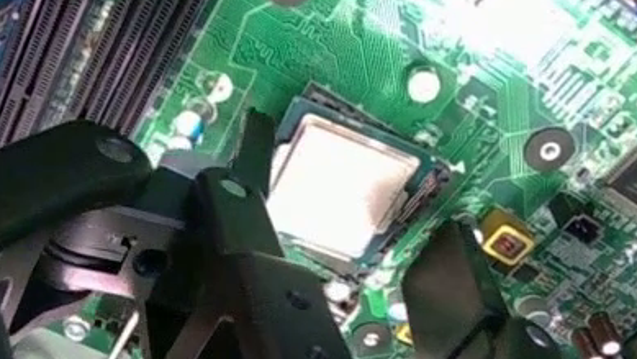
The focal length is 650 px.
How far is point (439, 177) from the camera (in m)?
0.162
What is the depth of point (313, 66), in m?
0.147
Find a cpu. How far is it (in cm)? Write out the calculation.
Position in the image: (336, 184)
Edge pixels: (305, 250), (379, 126)
Size in pixels = √((379 − 305)² + (250 − 126)²) = 144 px
Physical size ≈ 3.8 cm
Distance from the camera = focal length × physical size / size in pixels = 650 × 3.8 / 144 = 17.2 cm
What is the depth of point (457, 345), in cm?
12.9
